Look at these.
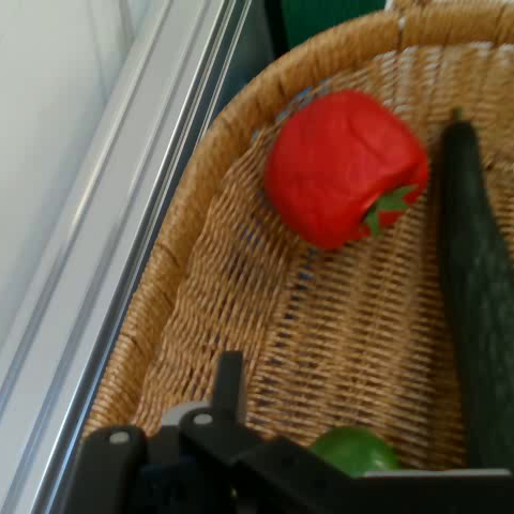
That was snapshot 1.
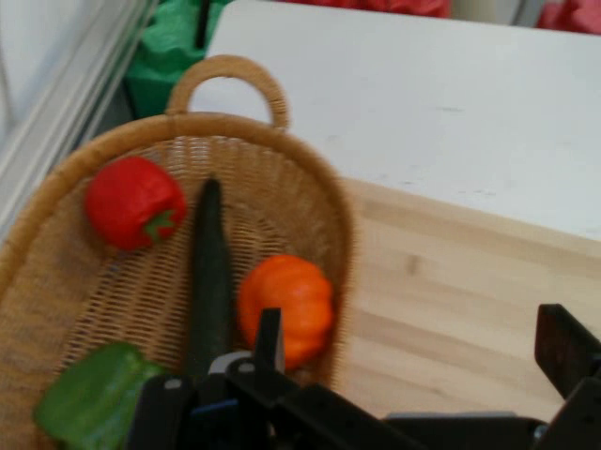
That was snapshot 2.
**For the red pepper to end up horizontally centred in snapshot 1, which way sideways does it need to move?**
Left.

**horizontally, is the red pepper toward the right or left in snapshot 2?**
Left.

